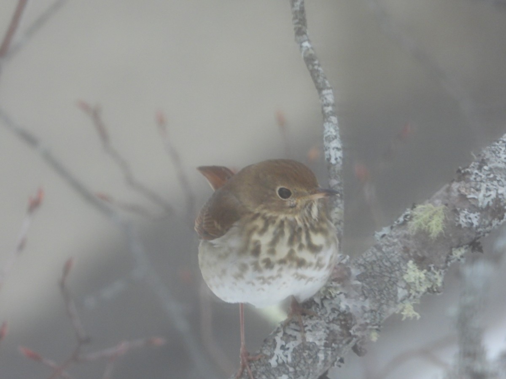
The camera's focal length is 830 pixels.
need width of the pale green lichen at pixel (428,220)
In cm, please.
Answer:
Around 1.9 centimetres across.
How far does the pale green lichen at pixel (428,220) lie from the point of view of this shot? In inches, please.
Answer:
Close to 17.7 inches.
